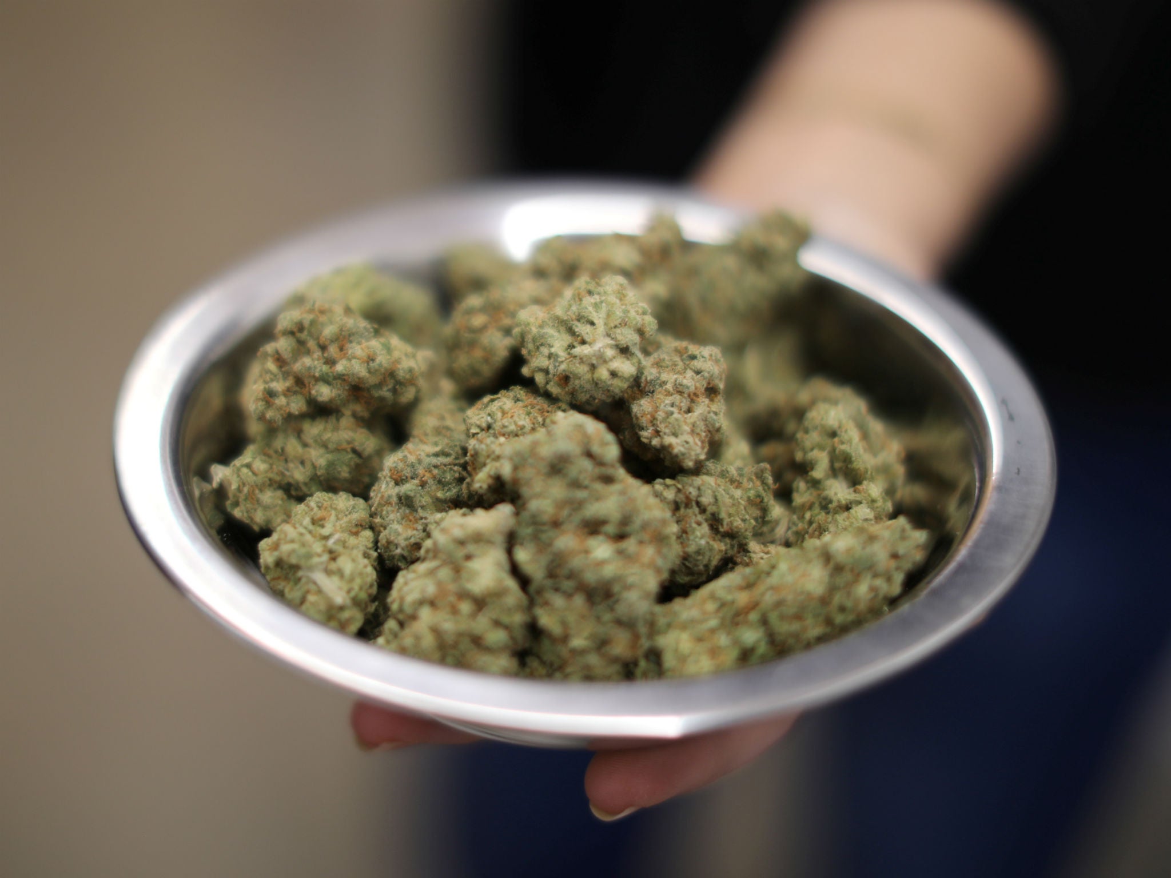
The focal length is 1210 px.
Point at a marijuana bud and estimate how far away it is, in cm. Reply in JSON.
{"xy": [787, 599], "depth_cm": 19.4}
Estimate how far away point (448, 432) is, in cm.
22.3
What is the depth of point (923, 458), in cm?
24.3
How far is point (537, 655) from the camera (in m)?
0.20
